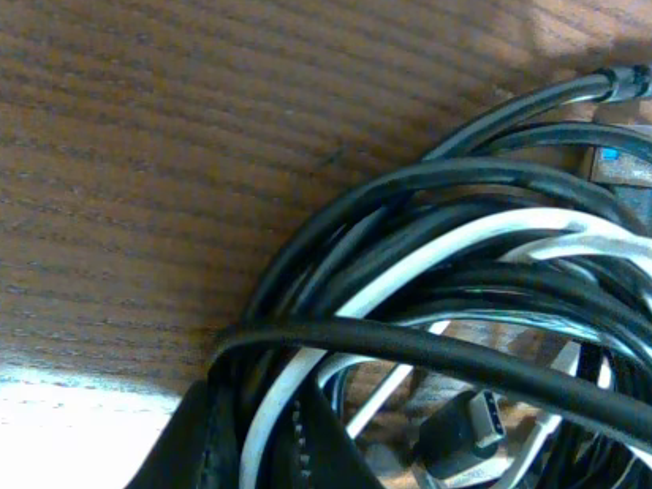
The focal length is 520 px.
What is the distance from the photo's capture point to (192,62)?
7.8cm

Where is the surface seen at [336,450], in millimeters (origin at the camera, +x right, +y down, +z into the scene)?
(1, 25, 64)

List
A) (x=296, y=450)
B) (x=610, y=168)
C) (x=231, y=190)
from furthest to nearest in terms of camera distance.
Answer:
(x=610, y=168) > (x=231, y=190) > (x=296, y=450)

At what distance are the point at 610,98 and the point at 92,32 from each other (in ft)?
0.32

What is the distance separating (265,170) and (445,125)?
0.123 feet

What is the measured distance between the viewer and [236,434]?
0.248 feet

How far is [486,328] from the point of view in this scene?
12.1 cm

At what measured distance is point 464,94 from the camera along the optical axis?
0.10 m

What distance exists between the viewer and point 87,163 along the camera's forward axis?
0.08 metres

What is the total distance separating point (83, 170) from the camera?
0.08m

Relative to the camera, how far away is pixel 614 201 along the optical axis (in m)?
0.10

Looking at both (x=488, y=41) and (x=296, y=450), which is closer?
(x=296, y=450)

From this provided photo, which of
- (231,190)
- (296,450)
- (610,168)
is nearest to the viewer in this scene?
(296,450)

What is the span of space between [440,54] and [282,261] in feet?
0.16

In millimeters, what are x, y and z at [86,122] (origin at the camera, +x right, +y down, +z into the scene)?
(-37, -19, 74)

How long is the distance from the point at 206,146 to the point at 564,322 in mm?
69

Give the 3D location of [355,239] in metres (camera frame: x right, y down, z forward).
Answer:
(0.005, -0.001, 0.089)

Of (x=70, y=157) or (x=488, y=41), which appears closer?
(x=70, y=157)

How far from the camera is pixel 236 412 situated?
0.08m

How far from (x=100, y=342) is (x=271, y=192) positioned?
41 mm

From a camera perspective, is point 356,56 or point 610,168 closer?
point 356,56

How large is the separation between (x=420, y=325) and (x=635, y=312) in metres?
0.04

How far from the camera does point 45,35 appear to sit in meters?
0.07
